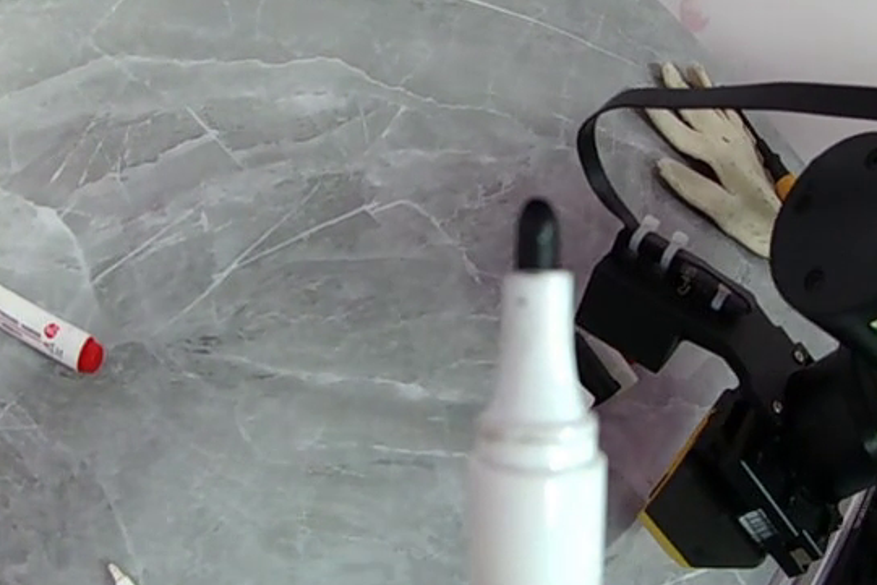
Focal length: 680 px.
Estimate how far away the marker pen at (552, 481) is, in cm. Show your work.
True size ≈ 1.4 cm
Endpoints: (469, 481), (605, 481)
Apparent size = 605 − 469 = 136 px
Distance from the camera = focal length × true size ÷ apparent size = 680 × 1.4 ÷ 136 = 7.0 cm
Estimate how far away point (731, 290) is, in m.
0.26
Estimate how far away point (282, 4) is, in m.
0.38
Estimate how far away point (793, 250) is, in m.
0.18
